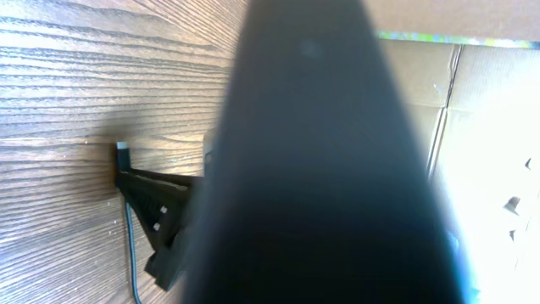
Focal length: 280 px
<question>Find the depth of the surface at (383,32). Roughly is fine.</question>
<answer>Approximately 0.99 m.</answer>
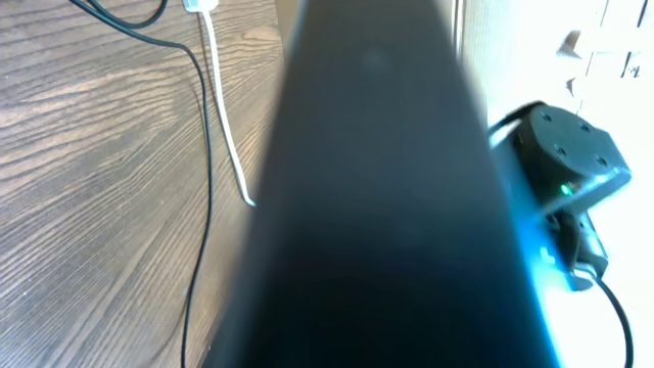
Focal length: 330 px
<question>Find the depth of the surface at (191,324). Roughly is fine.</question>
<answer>Approximately 0.42 m.</answer>
